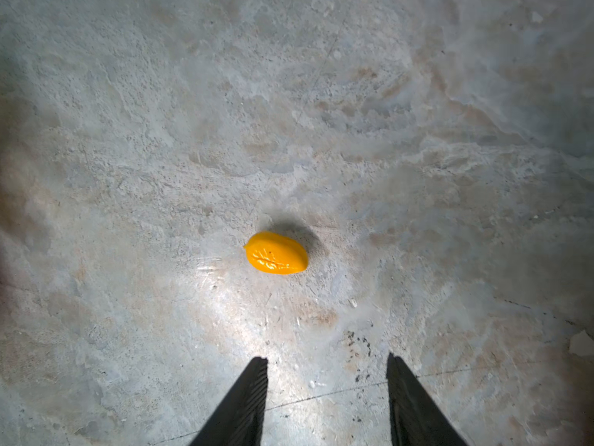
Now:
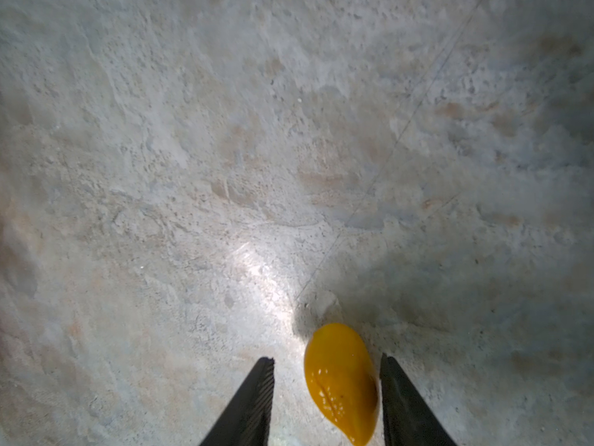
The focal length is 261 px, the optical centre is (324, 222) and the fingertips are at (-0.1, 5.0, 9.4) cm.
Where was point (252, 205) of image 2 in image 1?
[215, 166]
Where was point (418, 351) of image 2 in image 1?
[320, 243]
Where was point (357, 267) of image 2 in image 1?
[281, 196]
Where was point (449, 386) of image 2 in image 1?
[339, 262]
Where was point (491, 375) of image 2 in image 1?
[361, 250]
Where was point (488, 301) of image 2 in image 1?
[353, 205]
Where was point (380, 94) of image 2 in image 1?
[285, 98]
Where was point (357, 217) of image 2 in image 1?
[279, 166]
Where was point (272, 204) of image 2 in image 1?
[228, 164]
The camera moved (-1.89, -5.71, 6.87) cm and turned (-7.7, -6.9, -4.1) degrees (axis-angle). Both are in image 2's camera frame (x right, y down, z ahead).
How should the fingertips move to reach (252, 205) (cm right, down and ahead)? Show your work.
Match in image 1: (215, 166)
Lens distortion: small
Without the rotation = (215, 166) rotated by (7.7, 6.9, 4.1) degrees = (252, 124)
Disparity in y = 124 − 205 = -81 px
Pixels from centre = 124 − 222 = -98 px
Depth = (focal length × move down − pixels from centre × move ahead) / disparity = (261 × (-5.71) − (-98) × 6.87) / (-81) = (-1490.31 − (-673.26)) / (-81) = -817.05 / (-81) = 10.1 cm
Right of the camera = (x − centre x) × depth / focal length = (252 − 324) × 10.1 / 261 = -2.8 cm
Down from the camera = (y − centre y) × depth / focal length = (205 − 222) × 10.1 / 261 = -0.7 cm
Offset = (right, down, depth) − fingertips = (-2.8, -0.7, 10.1) − (-0.1, 5.0, 9.4) = (-2.7, -5.7, 0.7) cm
Between the fingers? no
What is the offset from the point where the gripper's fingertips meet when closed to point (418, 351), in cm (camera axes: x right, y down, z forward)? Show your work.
Match in image 1: (320, 243)
Lens distortion: small
Without the rotation = (320, 243) rotated by (7.7, 6.9, 4.1) degrees = (351, 209)
Disparity in y = 209 − 351 = -142 px
Pixels from centre = 209 − 222 = -13 px
Depth = (focal length × move down − pixels from centre × move ahead) / disparity = (261 × (-5.71) − (-13) × 6.87) / (-142) = (-1490.31 − (-89.31)) / (-142) = -1401 / (-142) = 9.9 cm
Right of the camera ≈ 3.6 cm
Down from the camera ≈ 4.6 cm
Offset = (right, down, depth) − fingertips = (3.6, 4.6, 9.9) − (-0.1, 5.0, 9.4) = (3.7, -0.4, 0.5) cm
Between the fingers? maybe
